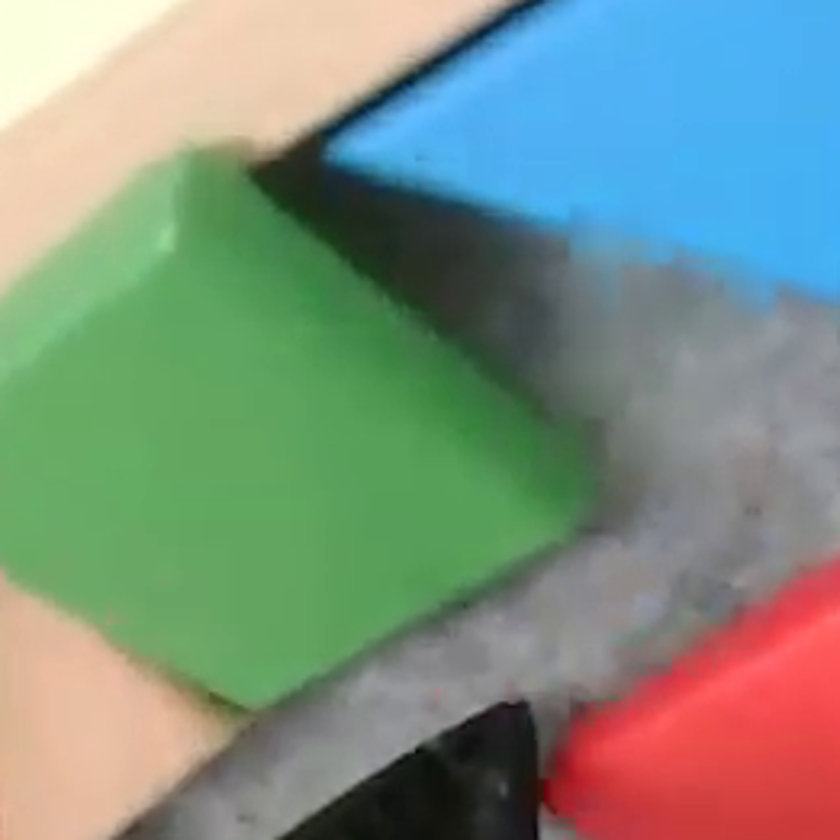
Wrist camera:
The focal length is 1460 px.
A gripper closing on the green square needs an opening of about 3.6 cm.
